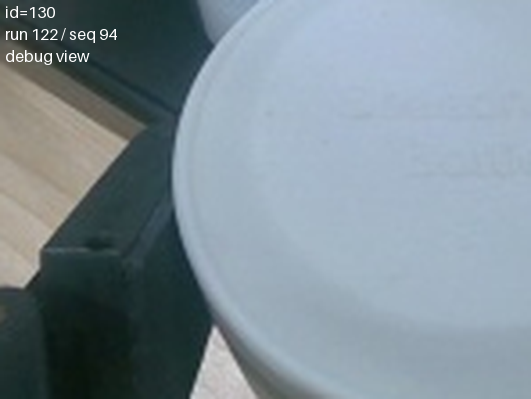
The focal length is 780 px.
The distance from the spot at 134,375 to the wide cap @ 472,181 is 3.7 centimeters.
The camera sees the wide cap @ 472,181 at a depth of 7.6 centimeters.
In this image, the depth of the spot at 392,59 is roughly 8.5 centimeters.
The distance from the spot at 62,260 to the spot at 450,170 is 3.8 centimeters.
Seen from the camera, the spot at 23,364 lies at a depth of 6.6 centimeters.
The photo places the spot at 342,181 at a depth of 7.8 centimeters.
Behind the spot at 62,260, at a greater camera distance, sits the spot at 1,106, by 28.8 centimeters.
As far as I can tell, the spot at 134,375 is 7.8 centimeters from the camera.
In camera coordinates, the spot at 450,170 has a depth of 7.7 centimeters.
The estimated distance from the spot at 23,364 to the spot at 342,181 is 3.2 centimeters.
